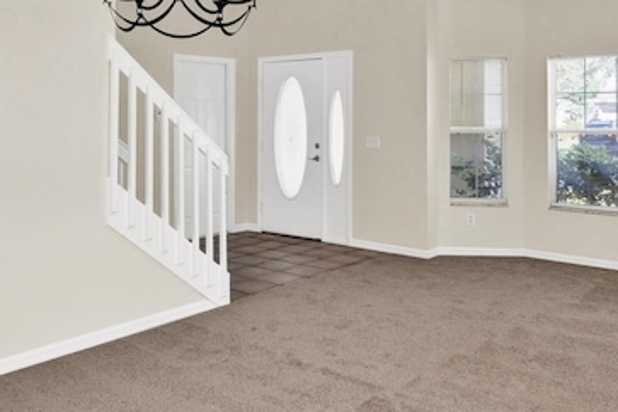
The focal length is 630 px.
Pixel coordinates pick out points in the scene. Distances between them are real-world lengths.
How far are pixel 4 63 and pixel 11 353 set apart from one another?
1465mm

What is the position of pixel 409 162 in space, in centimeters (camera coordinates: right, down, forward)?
(95, -41, 584)

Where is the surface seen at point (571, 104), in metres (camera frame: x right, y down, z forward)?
(2.37, -0.91, 5.42)

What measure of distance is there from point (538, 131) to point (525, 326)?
2.35 meters

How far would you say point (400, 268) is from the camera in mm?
5448

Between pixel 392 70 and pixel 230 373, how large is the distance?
3.58 m

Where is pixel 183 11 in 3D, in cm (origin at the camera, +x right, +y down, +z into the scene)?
(-122, -193, 639)

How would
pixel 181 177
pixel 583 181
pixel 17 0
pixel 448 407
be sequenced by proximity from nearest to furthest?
1. pixel 448 407
2. pixel 17 0
3. pixel 181 177
4. pixel 583 181

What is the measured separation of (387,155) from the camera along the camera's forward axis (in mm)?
6028

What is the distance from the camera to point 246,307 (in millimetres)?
4452

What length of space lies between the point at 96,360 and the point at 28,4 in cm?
189

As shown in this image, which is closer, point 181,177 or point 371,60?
point 181,177

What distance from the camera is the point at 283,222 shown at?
281 inches

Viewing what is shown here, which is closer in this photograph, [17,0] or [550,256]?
[17,0]

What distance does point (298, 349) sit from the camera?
3.58m

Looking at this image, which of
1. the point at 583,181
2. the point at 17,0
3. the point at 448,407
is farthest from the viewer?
the point at 583,181

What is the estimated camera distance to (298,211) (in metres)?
6.95

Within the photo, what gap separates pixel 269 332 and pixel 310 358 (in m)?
0.52

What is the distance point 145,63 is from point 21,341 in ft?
11.3

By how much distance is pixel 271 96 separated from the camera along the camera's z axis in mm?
7048

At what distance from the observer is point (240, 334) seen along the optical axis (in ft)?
12.7

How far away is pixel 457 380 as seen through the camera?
3059mm

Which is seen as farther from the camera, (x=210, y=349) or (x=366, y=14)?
(x=366, y=14)
